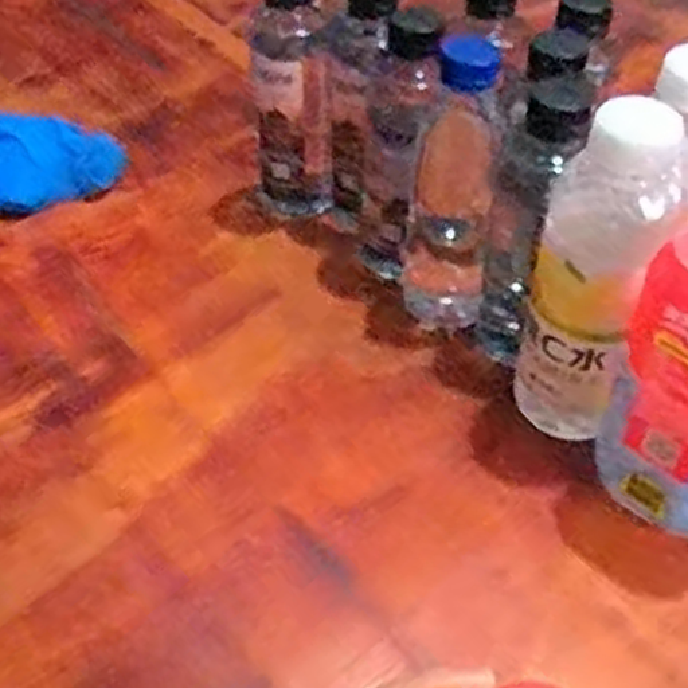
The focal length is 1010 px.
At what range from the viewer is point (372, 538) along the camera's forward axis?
0.527 meters

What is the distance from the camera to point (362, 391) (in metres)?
0.601

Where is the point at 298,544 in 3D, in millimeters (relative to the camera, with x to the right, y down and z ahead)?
(-23, 104, 525)

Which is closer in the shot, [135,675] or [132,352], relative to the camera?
[135,675]

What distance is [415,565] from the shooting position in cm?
51.5

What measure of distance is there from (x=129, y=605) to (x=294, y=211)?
327 millimetres

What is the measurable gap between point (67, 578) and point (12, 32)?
72.1 centimetres

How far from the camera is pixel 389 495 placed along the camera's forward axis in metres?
0.547

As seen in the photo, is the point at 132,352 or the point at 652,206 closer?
the point at 652,206

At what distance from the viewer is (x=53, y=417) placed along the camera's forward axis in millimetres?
588

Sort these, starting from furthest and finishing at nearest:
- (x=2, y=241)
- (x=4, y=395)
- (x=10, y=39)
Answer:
(x=10, y=39)
(x=2, y=241)
(x=4, y=395)

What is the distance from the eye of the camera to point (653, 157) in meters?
0.467

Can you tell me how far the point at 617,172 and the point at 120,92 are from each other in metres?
0.518

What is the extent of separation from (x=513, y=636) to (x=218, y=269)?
1.059 ft

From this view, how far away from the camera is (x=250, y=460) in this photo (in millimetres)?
566

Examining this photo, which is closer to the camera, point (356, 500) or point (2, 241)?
point (356, 500)

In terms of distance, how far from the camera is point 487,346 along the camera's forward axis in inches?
25.31

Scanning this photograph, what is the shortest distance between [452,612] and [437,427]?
0.387 ft

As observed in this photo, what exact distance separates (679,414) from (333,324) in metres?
0.235

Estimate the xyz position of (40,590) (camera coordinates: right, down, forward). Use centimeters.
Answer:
(-15.4, 12.6, 51.2)

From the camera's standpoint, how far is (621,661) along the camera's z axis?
482mm

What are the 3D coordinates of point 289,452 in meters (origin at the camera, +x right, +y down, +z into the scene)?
(-0.031, 0.061, 0.568)

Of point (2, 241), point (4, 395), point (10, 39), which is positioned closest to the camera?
point (4, 395)
